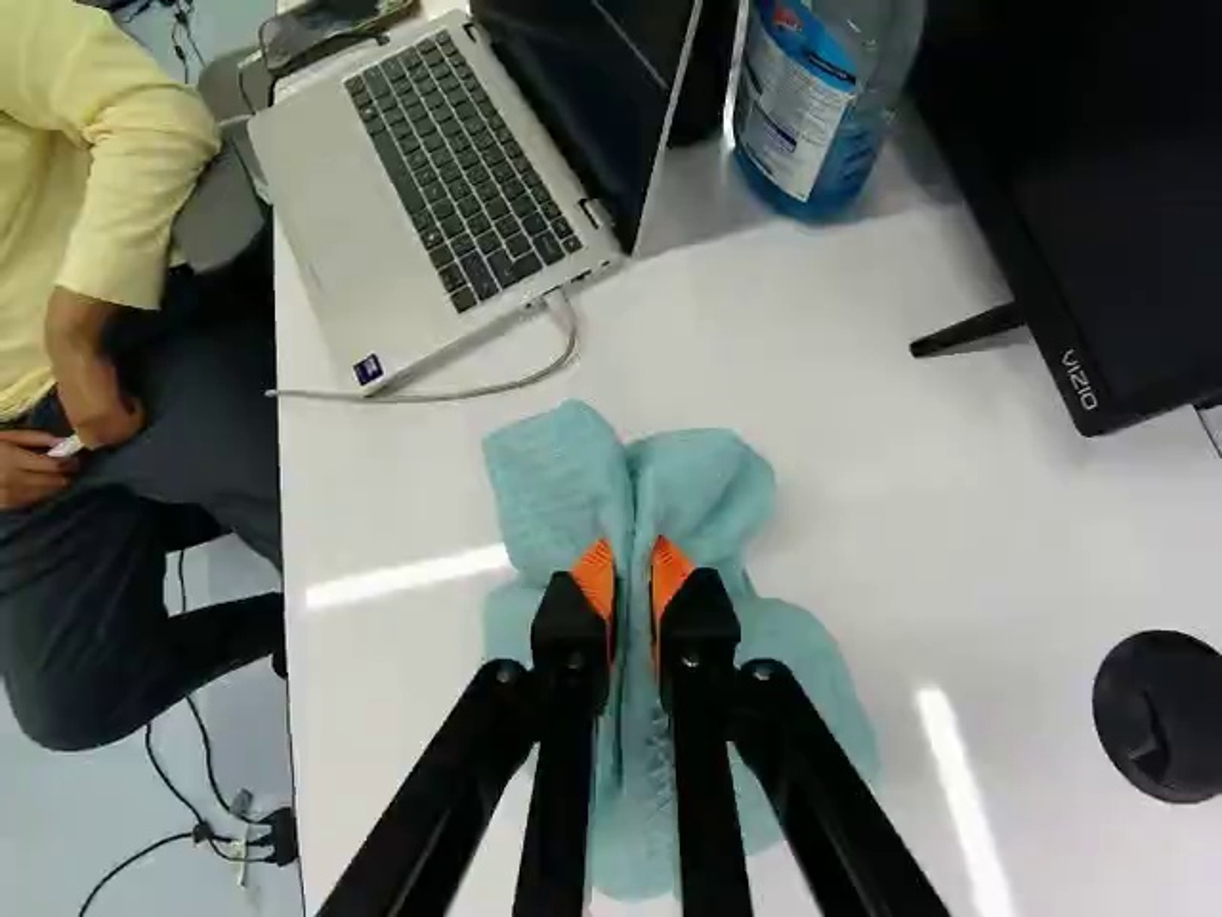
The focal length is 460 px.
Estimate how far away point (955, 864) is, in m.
0.23
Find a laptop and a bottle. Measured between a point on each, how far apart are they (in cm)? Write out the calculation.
Laptop: at (464, 172), depth ~ 35.9 cm
Bottle: at (825, 62), depth ~ 23.5 cm
Difference in the image plane ~ 23.4 cm
Depth difference = 35.9 - 23.5 = 12.4 cm
Straight-line distance = sqrt(difference in the image plane**2 + depth difference**2) = sqrt(23.4**2 + 12.4**2) = 26.5 cm
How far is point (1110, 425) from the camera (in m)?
0.22
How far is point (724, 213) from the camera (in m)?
0.34
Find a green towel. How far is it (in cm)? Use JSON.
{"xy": [569, 488], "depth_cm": 19.5}
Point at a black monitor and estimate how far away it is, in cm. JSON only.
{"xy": [1072, 113], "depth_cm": 20.5}
